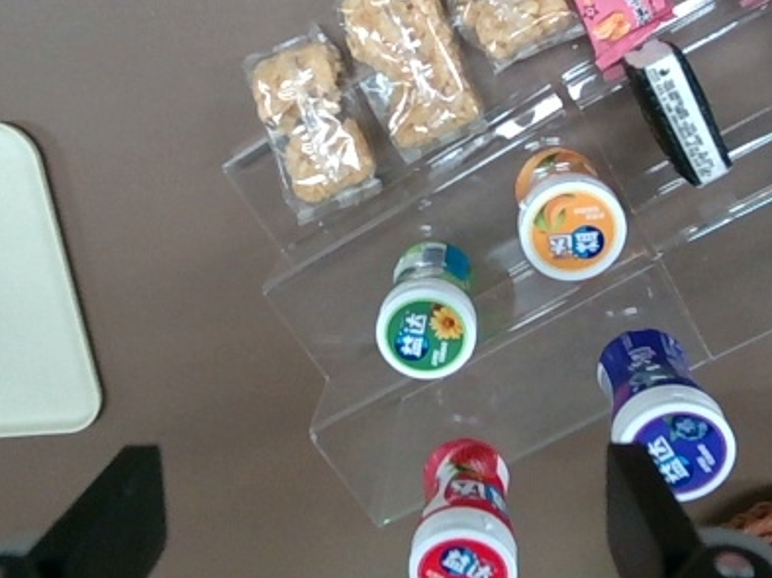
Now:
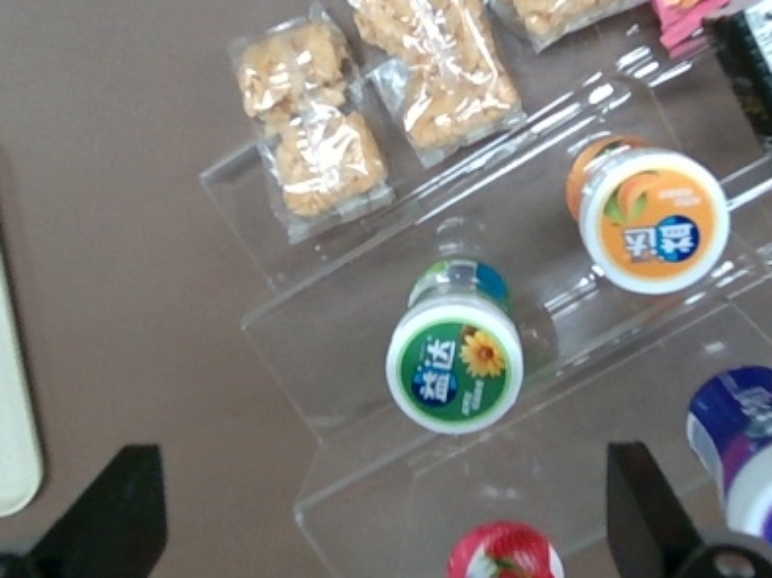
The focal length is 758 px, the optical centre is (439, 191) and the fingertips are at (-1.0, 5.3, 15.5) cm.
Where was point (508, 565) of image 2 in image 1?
[465, 468]
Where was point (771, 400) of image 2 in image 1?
[652, 357]
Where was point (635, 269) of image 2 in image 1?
[557, 264]
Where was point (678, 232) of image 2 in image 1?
[588, 237]
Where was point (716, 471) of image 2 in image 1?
[610, 406]
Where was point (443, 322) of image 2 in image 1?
[417, 301]
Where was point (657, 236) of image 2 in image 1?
[573, 240]
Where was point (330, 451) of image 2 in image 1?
[335, 387]
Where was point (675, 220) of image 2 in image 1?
[586, 229]
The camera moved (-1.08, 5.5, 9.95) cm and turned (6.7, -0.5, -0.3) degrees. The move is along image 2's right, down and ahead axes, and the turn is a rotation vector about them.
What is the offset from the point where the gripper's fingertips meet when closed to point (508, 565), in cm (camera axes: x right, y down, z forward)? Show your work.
Same point in image 1: (465, 468)
Lens distortion: small
Corrected for the turn = (465, 468) rotated by (-6.7, 0.5, 0.3) degrees = (471, 574)
Shift in x = 471 - 508 = -37 px
Pixels from centre = 471 - 439 = 32 px
Depth = (focal length * move right - pixels from centre * move ahead) / shift = (758 * (-1.08) - 32 * 9.95) / (-37) = (-818.64 - 318.4) / (-37) = -1137.04 / (-37) = 30.7 cm
Right of the camera = (x - centre x) * depth / focal length = (508 - 439) * 30.7 / 758 = 2.8 cm
Down from the camera = (y - centre y) * depth / focal length = (565 - 191) * 30.7 / 758 = 15.1 cm
Offset = (right, down, depth) - fingertips = (2.8, 15.1, 30.7) - (-1.0, 5.3, 15.5) = (3.8, 9.8, 15.2) cm
Is that point where the fingertips would close? no
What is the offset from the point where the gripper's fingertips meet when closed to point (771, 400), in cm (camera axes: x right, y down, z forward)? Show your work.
Same point in image 1: (652, 357)
Lens distortion: small
Corrected for the turn = (652, 357) rotated by (-6.7, 0.5, 0.3) degrees = (665, 455)
Shift in x = 665 - 771 = -106 px
Pixels from centre = 665 - 439 = 226 px
Depth = (focal length * move right - pixels from centre * move ahead) / shift = (758 * (-1.08) - 226 * 9.95) / (-106) = (-818.64 - 2248.7) / (-106) = -3067.34 / (-106) = 28.9 cm
Right of the camera = (x - centre x) * depth / focal length = (771 - 439) * 28.9 / 758 = 12.7 cm
Down from the camera = (y - centre y) * depth / focal length = (400 - 191) * 28.9 / 758 = 8.0 cm
Offset = (right, down, depth) - fingertips = (12.7, 8.0, 28.9) - (-1.0, 5.3, 15.5) = (13.7, 2.7, 13.4) cm
Is that point where the fingertips would close? no
